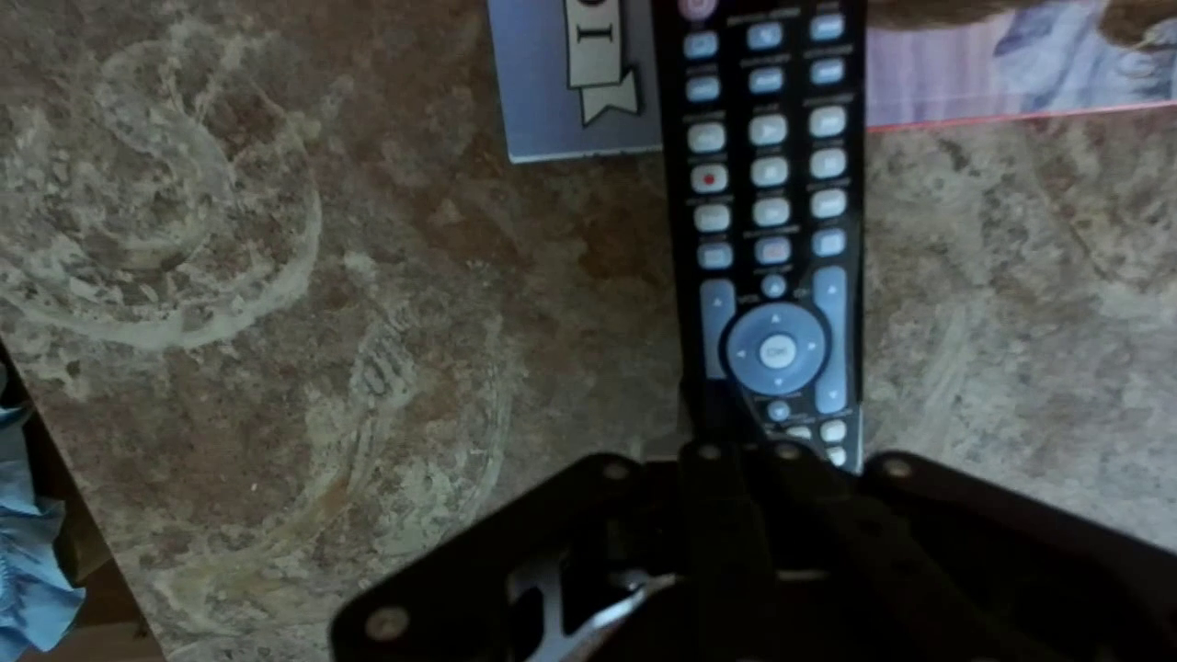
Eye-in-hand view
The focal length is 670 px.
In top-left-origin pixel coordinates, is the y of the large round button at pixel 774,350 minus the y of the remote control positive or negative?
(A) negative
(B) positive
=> (B) positive
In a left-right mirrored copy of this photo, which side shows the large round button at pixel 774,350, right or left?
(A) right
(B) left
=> (B) left
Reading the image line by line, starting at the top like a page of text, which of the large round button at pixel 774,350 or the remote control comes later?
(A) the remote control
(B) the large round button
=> (B) the large round button
